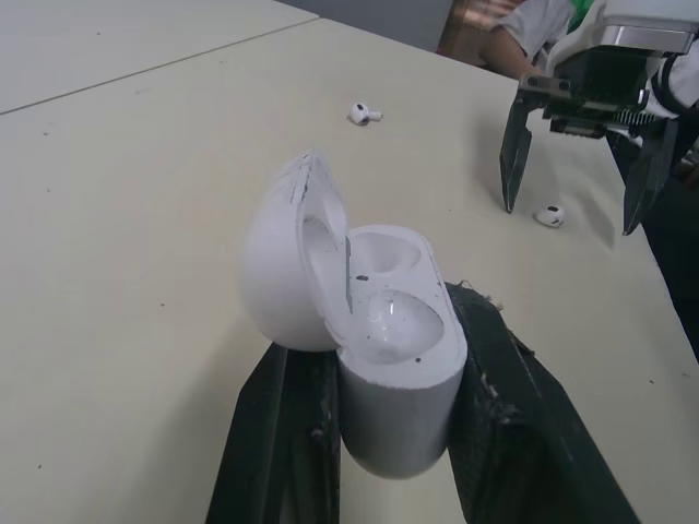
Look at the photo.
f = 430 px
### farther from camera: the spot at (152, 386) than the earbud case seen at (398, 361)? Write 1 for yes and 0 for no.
1

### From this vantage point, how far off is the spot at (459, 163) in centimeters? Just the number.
32.4

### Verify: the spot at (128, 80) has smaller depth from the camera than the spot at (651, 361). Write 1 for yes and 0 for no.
0

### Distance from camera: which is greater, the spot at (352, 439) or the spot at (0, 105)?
spot at (0, 105)

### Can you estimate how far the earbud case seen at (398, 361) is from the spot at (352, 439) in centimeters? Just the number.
1.8

